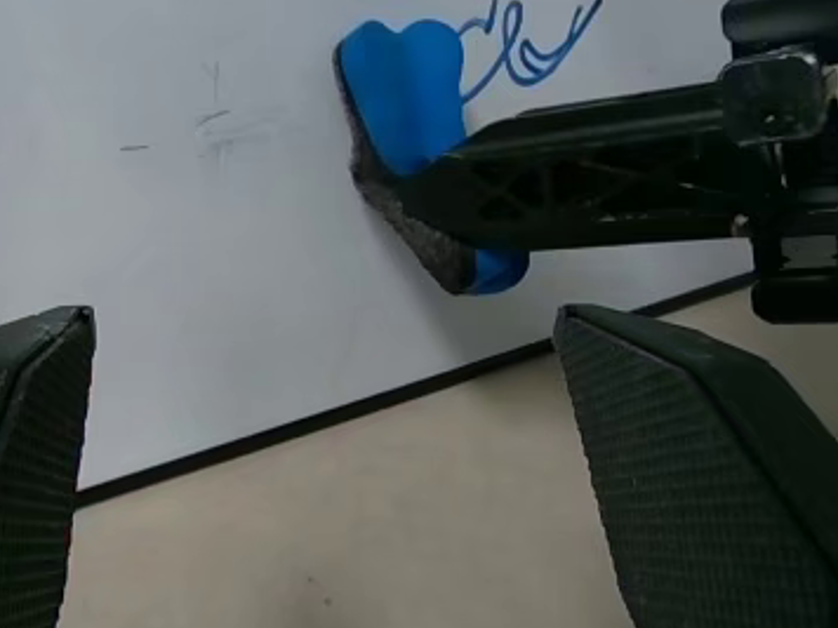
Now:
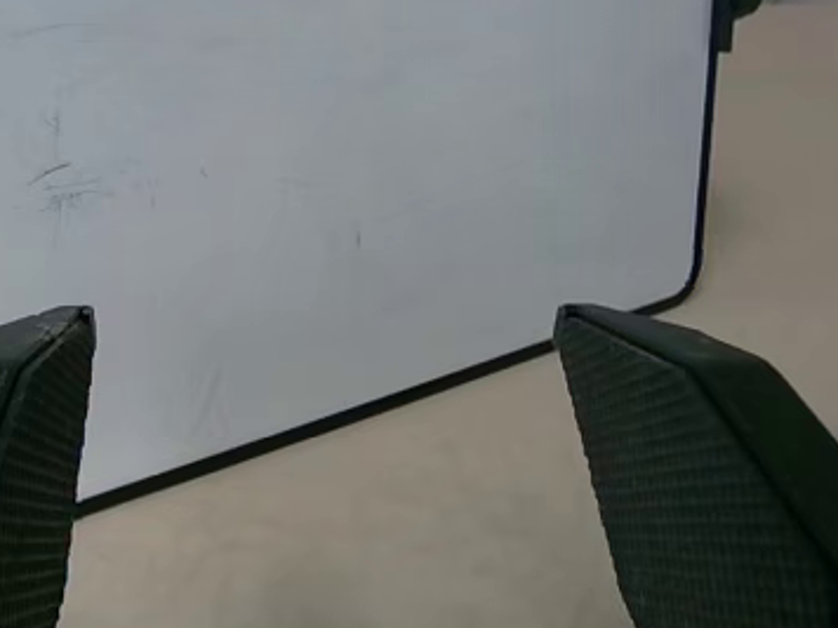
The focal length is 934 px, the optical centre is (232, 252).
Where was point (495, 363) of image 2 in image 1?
hidden
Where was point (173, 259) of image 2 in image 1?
[317, 206]
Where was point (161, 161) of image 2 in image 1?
[310, 111]
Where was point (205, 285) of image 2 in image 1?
[345, 231]
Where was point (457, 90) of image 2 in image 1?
[587, 49]
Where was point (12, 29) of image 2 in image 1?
out of view
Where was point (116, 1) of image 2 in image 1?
out of view
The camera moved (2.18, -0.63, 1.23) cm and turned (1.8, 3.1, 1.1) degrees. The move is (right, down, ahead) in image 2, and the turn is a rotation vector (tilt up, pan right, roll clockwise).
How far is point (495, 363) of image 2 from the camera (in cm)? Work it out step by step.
Match in image 1: hidden, so can't triangulate
Depth ≈ 27.3 cm
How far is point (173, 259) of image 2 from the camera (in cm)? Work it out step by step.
Match in image 1: (317, 206)
Lens distortion: small
With the camera's turn undone = (317, 206) rotated by (-1.8, -3.1, -1.1) degrees = (266, 234)
Disparity in x = 266 - 173 = 93 px
Pixels from centre = 266 - 232 = 34 px
Depth = (focal length · move right - pixels from centre · move ahead) / disparity = (934 · 2.18 - 34 · 1.23) / 93 = (2036.12 - 41.82) / 93 = 1994.3 / 93 = 21.4 cm
